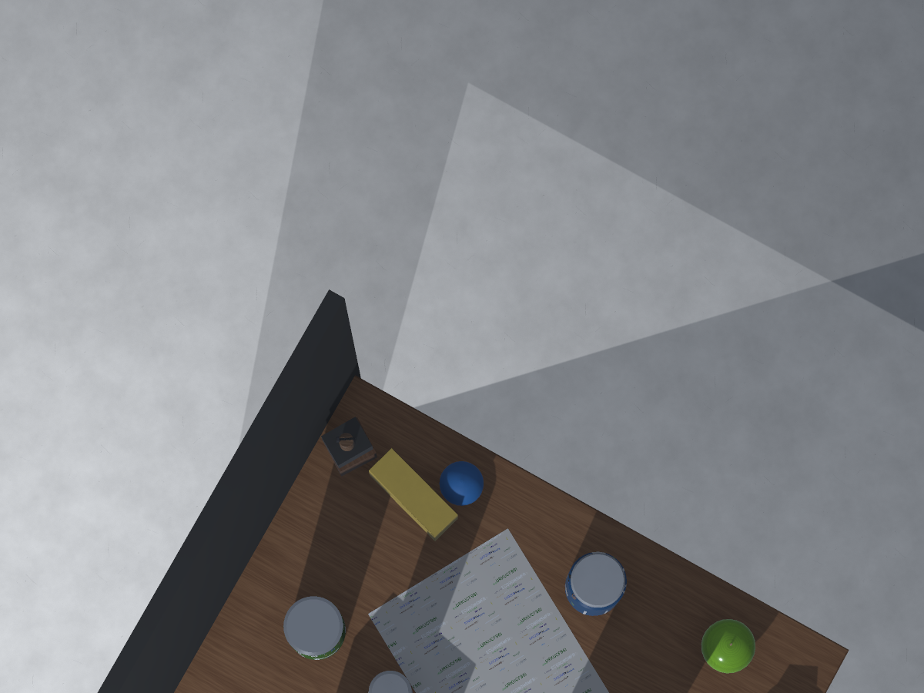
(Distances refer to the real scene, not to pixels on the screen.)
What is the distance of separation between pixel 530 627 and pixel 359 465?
30.1 cm

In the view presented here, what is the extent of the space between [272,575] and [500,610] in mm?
295

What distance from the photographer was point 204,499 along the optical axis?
4623 millimetres

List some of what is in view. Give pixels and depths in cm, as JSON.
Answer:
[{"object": "block", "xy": [413, 494], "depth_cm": 390.8}, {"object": "ball", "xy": [461, 483], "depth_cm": 391.5}]

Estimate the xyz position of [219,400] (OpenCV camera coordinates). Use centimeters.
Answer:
(-36.4, 8.2, 464.6)

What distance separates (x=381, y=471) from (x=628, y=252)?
0.899 m

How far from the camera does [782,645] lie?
3.942 metres

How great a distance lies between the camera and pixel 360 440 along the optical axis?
3892 mm

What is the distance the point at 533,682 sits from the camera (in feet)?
12.907

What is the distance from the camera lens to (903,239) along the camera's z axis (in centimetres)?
468.6

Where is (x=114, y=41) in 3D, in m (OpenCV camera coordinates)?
(-0.532, -0.468, 4.728)

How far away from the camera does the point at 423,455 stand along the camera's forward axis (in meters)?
3.977

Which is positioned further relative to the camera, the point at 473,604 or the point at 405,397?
the point at 405,397

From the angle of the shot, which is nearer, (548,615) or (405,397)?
(548,615)

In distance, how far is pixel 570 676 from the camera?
3935 mm

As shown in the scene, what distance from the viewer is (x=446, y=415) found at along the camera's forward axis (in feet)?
15.235

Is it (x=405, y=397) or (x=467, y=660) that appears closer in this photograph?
(x=467, y=660)

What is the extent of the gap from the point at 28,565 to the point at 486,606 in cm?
94.5
